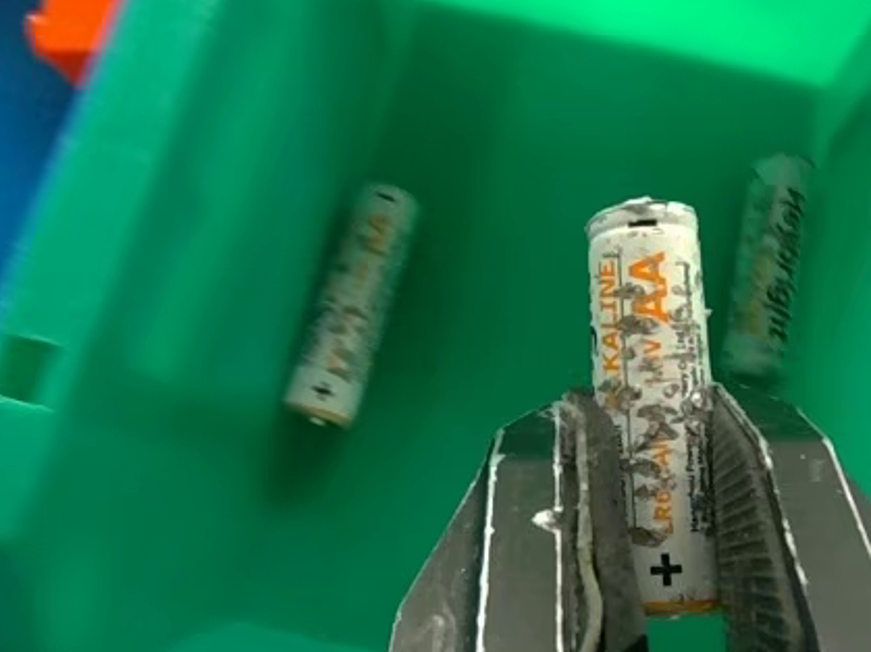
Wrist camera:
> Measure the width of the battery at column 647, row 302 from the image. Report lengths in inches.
0.5 inches
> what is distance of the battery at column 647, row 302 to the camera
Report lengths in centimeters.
9.7 centimeters
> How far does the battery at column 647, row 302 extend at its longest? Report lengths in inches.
1.9 inches
